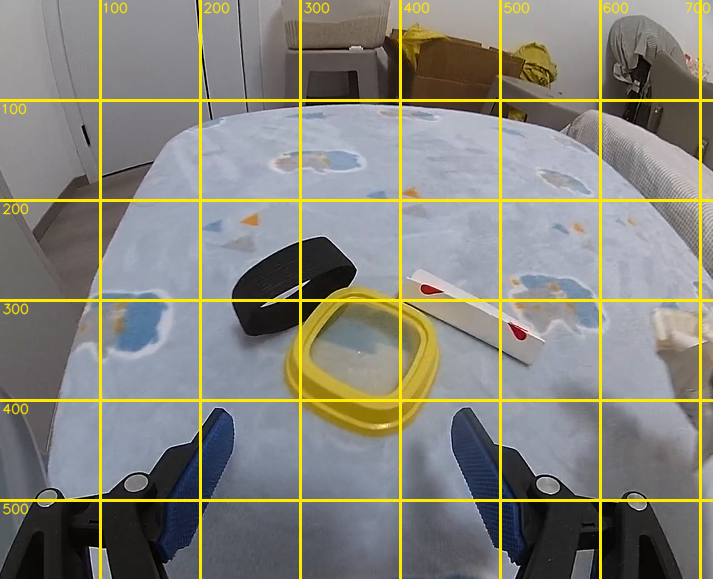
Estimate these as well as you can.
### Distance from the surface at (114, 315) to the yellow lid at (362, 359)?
15.7 centimetres

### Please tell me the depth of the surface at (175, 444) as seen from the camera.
12.7 centimetres

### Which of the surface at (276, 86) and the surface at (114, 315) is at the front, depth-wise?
the surface at (114, 315)

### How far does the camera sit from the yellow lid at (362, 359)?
16.6 centimetres

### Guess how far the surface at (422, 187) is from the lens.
28.7 centimetres

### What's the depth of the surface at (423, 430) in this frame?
14.2 centimetres

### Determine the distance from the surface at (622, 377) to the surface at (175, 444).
26.2 centimetres

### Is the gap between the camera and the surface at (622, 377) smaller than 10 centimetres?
no

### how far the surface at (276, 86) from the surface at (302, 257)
133.1 centimetres

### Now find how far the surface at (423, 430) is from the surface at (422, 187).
21.4 centimetres

